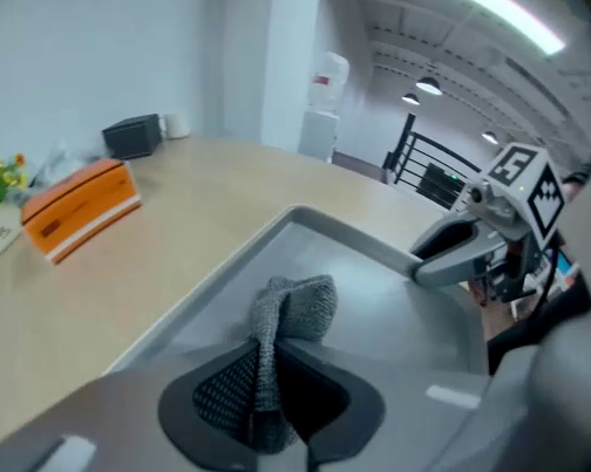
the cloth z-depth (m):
0.113
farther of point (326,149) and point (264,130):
point (326,149)
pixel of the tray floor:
(394,335)
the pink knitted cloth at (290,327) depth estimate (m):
No pink knitted cloth visible.
